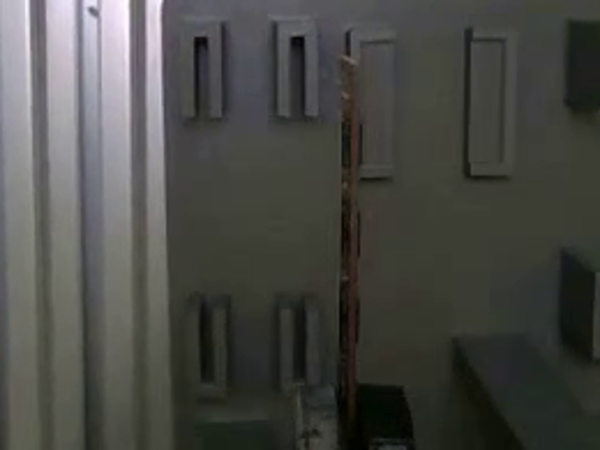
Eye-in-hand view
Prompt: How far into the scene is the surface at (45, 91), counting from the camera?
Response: 358 mm

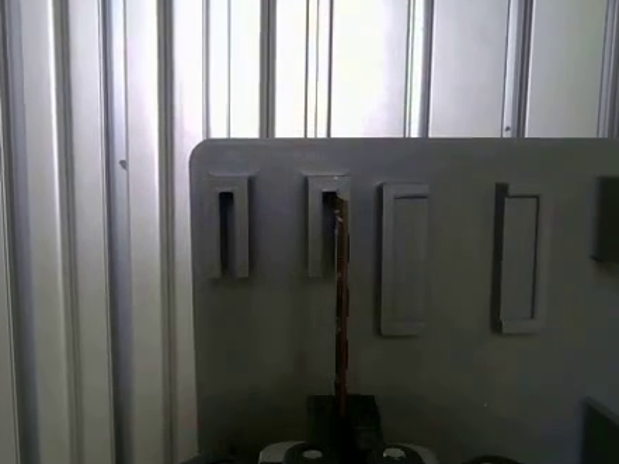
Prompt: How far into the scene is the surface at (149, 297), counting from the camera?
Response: 223 mm

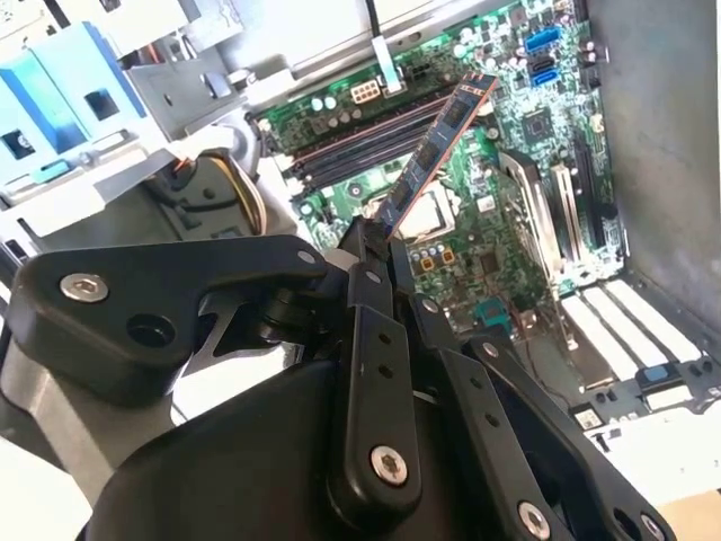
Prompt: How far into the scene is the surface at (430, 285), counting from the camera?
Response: 400 mm

